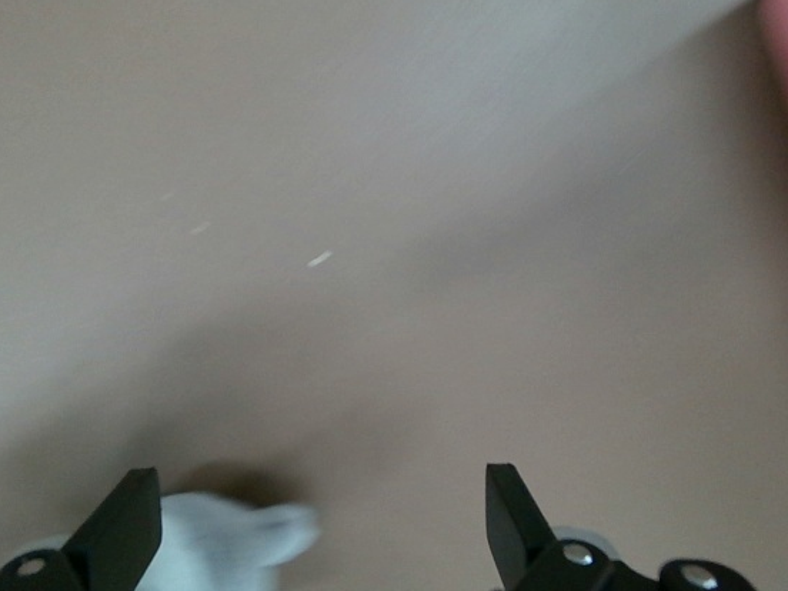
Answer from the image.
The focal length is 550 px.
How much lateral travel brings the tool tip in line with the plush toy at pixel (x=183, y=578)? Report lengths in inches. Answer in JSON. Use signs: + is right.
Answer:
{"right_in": -3.0}
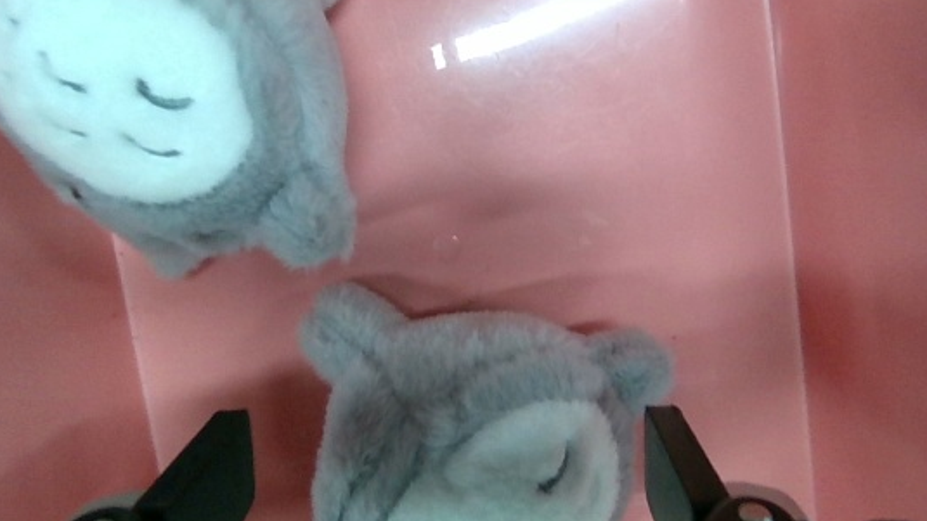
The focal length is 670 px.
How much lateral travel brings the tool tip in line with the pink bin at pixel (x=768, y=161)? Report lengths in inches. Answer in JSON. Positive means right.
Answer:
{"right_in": 3.8}
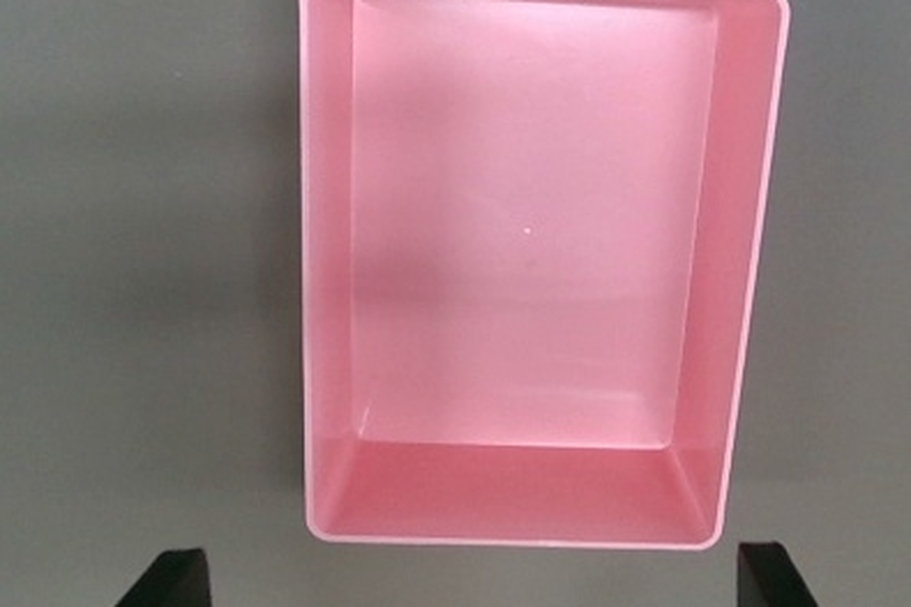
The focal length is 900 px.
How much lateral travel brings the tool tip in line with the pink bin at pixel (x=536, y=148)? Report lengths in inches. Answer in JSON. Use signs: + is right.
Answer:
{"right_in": 0.6}
